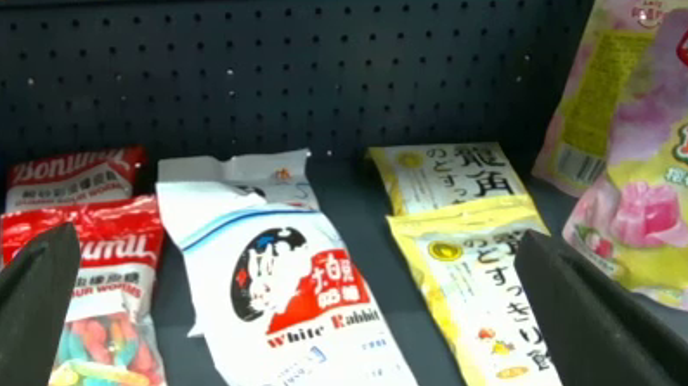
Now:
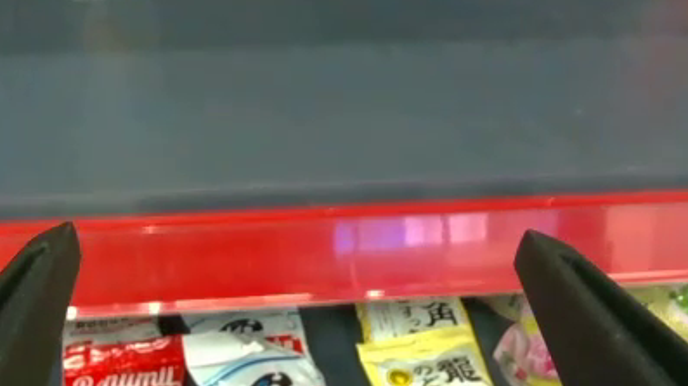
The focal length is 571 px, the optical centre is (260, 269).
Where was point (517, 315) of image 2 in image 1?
[588, 188]
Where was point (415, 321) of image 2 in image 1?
[459, 190]
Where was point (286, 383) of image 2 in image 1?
[297, 240]
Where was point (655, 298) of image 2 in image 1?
out of view
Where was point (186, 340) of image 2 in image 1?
[161, 189]
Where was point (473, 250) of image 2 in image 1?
out of view
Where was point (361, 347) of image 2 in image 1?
[392, 219]
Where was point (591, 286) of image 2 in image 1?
on the gripper
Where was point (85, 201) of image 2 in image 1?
out of view
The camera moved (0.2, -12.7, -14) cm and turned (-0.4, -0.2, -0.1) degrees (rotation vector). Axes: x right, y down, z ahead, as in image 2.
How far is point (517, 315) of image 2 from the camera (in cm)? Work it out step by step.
Same point in image 1: (588, 188)
Lens distortion: small
Without the rotation = (588, 188) rotated by (0.4, 0.2, 0.1) degrees = (591, 184)
Shift in y = 184 - 315 = -131 px
Pixels from centre = 184 - 269 = -85 px
Depth = (focal length * move down - pixels from centre * move ahead) / shift = (571 * (-12.7) - (-85) * (-14)) / (-131) = (-7251.7 - 1190) / (-131) = -8441.7 / (-131) = 64.4 cm
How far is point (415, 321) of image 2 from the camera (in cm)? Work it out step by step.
Same point in image 1: (459, 190)
Lens distortion: small
Without the rotation = (459, 190) rotated by (0.4, 0.2, 0.1) degrees = (462, 186)
Shift in y = 186 - 321 = -135 px
Pixels from centre = 186 - 269 = -83 px
Depth = (focal length * move down - pixels from centre * move ahead) / shift = (571 * (-12.7) - (-83) * (-14)) / (-135) = (-7251.7 - 1162) / (-135) = -8413.7 / (-135) = 62.3 cm
